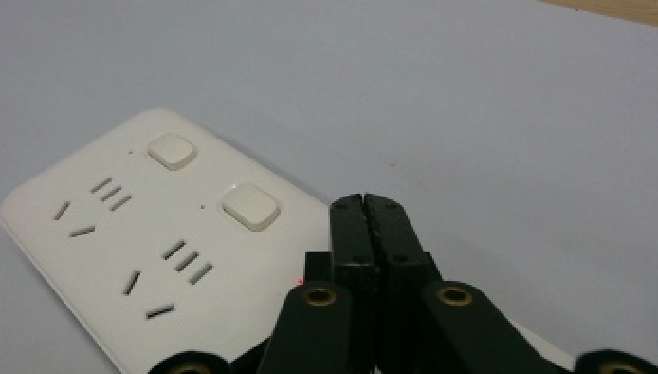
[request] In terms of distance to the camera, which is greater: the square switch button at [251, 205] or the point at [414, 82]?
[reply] The point at [414, 82]
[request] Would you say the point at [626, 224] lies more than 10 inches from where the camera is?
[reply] No
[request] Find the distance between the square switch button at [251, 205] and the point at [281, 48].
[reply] 5.9 inches
